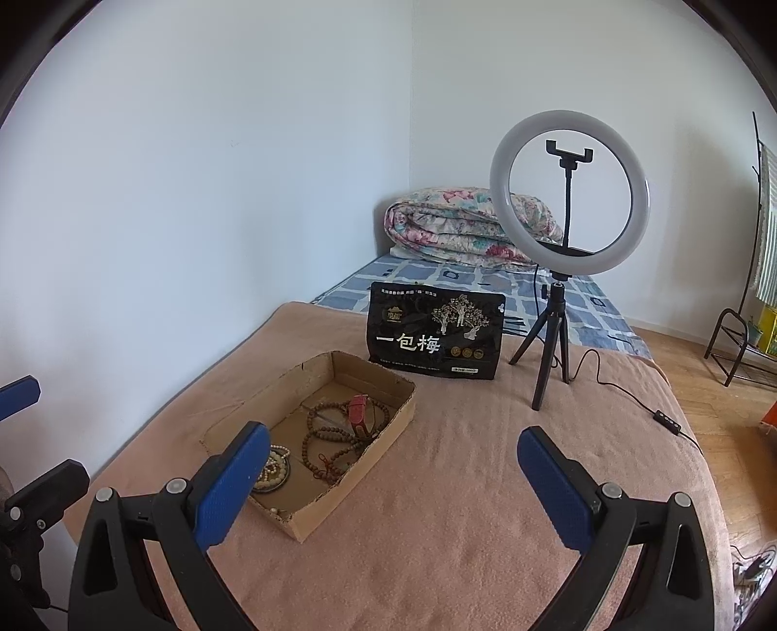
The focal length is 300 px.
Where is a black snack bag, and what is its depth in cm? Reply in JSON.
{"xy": [435, 335], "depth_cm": 51.3}
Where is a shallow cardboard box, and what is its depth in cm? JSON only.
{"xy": [366, 463], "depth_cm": 32.4}
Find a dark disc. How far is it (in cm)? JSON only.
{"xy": [275, 469], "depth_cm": 33.0}
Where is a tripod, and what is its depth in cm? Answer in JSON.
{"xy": [568, 204], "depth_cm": 35.0}
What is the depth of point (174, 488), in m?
0.062
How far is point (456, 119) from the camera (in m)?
1.279
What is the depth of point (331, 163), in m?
0.796
